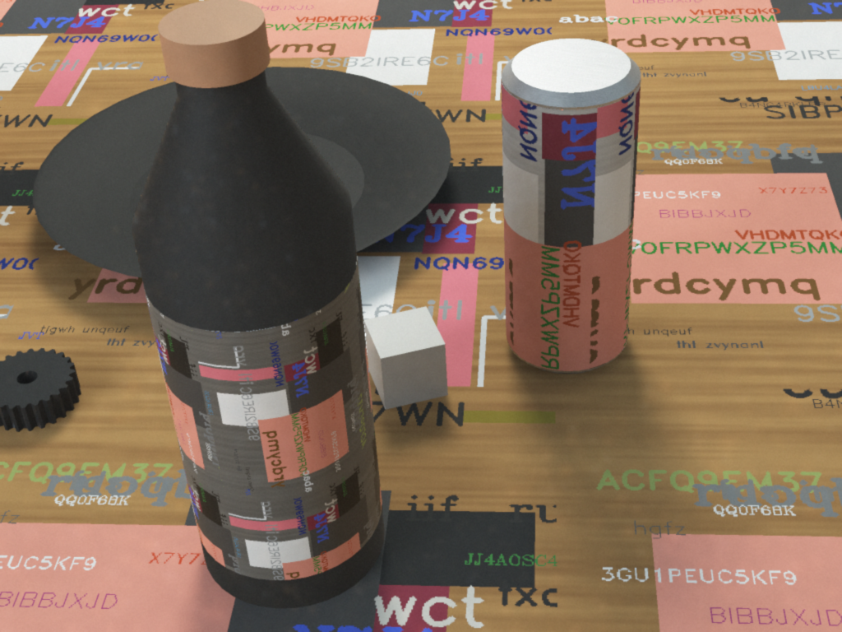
Of the spot at (122, 222) and the spot at (603, 288), the one in front from the camera's view is the spot at (603, 288).
From where the picture was taken, the can at (569, 202) is about 0.508 meters away.
The camera's distance to the cube at (406, 357) is greater than its distance to the bottle at (258, 322) by 0.146 meters.
As the crow flies, the bottle at (258, 322) to the cube at (406, 357) is 0.153 meters.
The 3D distance between the gear at (36, 388) and the can at (569, 202) comes to 0.236 meters.
